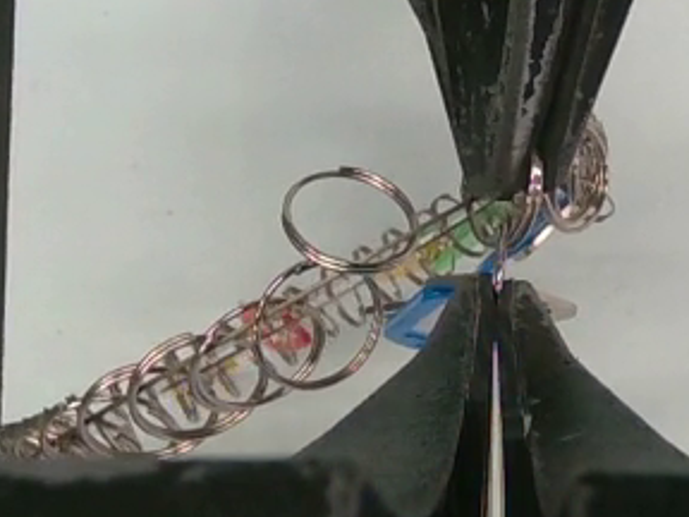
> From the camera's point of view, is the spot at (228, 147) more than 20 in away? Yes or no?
no
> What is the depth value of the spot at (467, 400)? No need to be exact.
4 in
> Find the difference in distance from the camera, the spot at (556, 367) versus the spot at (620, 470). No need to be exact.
1 in
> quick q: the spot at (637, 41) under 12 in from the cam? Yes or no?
no
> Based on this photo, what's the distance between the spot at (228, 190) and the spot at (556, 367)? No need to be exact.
12 in
